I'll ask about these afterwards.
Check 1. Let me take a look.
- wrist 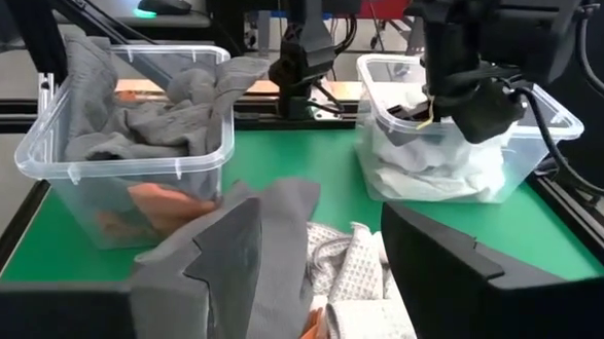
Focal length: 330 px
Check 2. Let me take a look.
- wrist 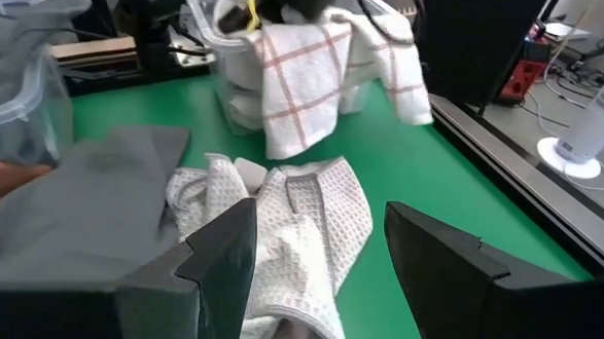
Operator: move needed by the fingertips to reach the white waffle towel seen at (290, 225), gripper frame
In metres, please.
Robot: left by 0.013 m, down by 0.114 m, forward by 0.170 m
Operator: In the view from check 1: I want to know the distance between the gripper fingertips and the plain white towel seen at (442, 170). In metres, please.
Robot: around 0.388 m
